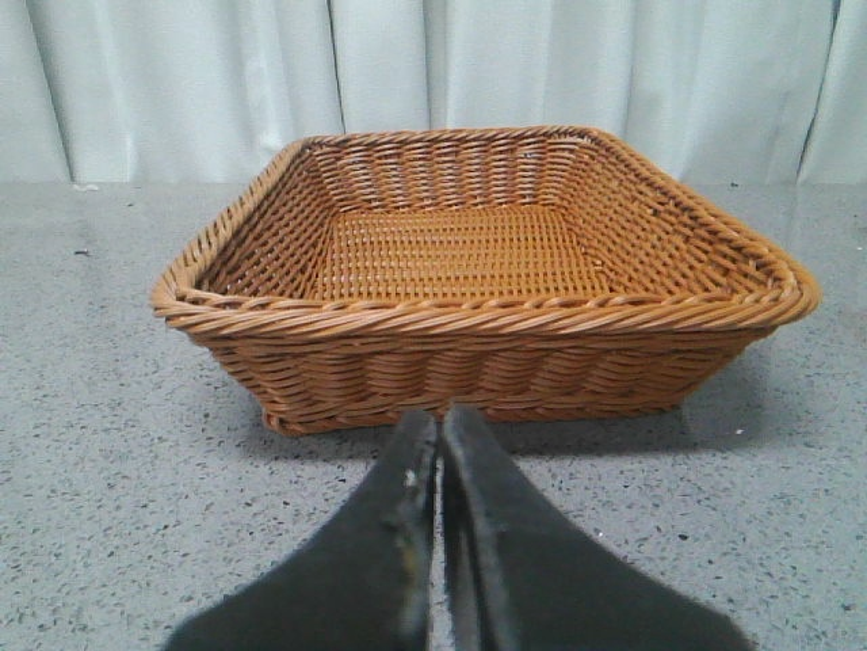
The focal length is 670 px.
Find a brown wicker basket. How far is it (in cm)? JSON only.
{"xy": [524, 274], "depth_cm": 39.7}
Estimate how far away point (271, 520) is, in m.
0.23
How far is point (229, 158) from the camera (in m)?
0.66
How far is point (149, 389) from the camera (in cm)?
30.6
